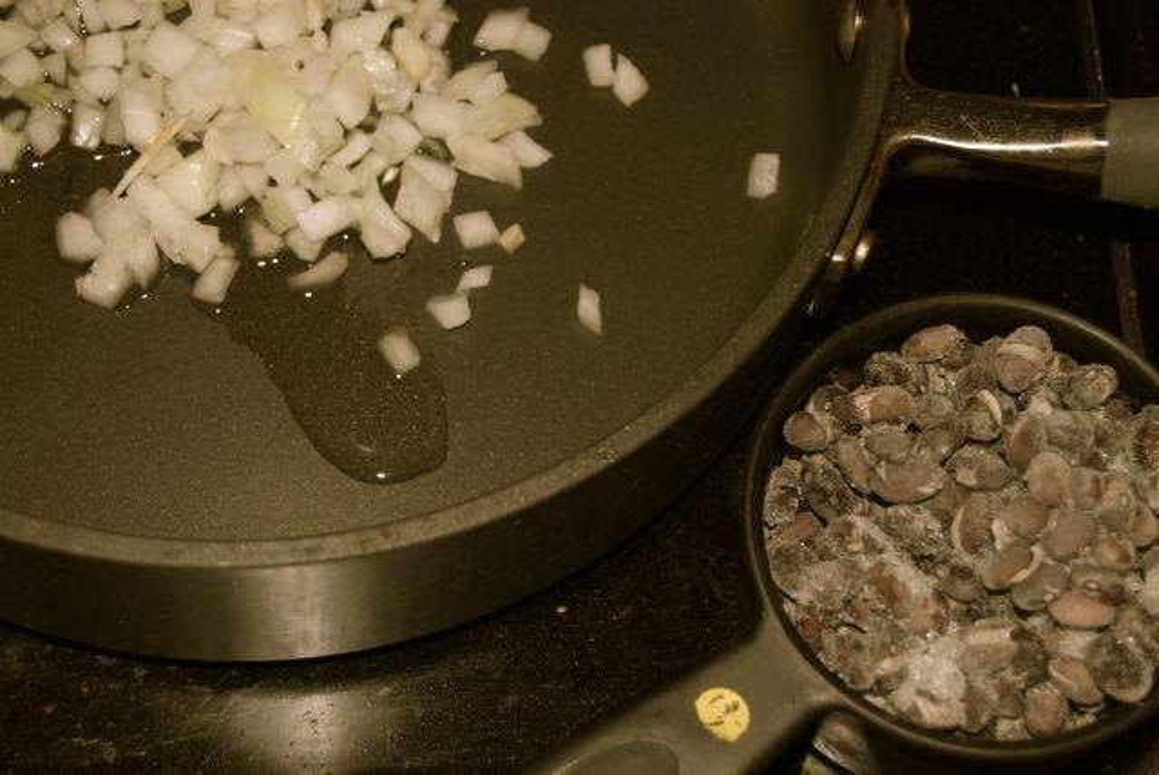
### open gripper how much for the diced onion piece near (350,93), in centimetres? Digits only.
1.0

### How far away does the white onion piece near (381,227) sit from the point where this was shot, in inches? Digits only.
19.3

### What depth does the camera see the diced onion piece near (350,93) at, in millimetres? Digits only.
496

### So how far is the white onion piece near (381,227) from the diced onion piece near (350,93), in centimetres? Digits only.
3.2

